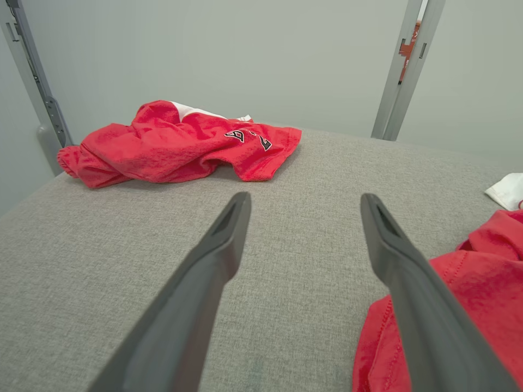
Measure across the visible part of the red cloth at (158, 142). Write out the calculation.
Physical size: about 26.7 cm
Endpoints: (67, 146), (300, 136)
Size in the image = sqrt((300 - 67)^2 + (146 - 136)^2) = 233 px
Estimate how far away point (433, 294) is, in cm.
6.5
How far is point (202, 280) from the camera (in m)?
0.070
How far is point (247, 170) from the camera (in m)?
0.299
